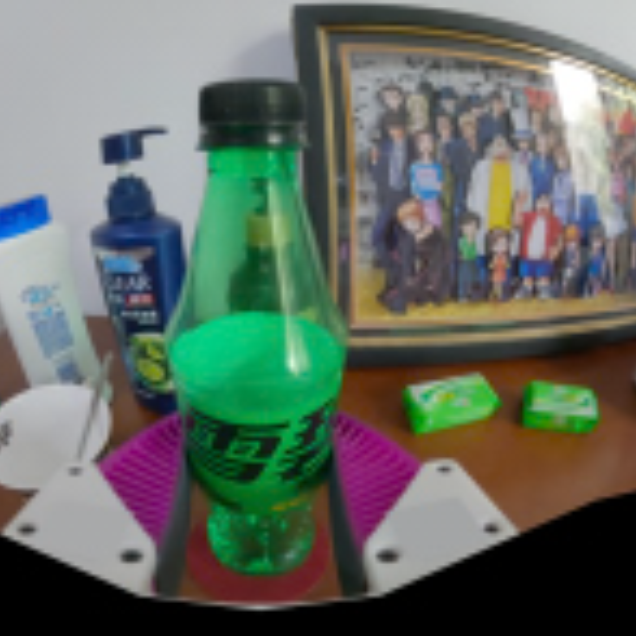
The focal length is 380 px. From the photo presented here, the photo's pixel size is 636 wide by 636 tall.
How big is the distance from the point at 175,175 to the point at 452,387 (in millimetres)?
369

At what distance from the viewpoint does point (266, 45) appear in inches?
12.59

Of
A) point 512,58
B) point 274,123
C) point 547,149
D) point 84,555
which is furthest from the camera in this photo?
point 547,149

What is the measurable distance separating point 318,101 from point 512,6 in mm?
295

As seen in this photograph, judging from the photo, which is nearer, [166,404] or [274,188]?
[274,188]

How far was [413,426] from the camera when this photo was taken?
1.017 ft

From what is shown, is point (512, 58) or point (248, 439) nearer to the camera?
point (248, 439)

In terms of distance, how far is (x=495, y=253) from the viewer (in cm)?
34.9

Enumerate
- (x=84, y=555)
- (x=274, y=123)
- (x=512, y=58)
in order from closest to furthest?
(x=84, y=555) < (x=274, y=123) < (x=512, y=58)

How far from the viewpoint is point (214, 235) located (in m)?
0.095

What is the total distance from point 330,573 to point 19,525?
195 mm

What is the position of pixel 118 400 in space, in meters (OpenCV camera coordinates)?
(-0.193, 0.088, 0.334)

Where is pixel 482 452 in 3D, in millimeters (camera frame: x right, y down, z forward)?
(140, 115, 281)

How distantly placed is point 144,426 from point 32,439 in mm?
123

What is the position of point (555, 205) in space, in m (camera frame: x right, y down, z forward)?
(0.260, -0.106, 0.330)

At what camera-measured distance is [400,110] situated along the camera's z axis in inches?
12.23

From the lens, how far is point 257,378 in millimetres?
98

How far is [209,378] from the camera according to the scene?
0.320 feet

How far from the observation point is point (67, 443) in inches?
7.92

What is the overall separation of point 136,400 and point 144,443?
0.254 meters

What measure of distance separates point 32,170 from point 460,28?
0.557m

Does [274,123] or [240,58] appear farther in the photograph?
[240,58]

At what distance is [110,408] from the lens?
32.2 cm
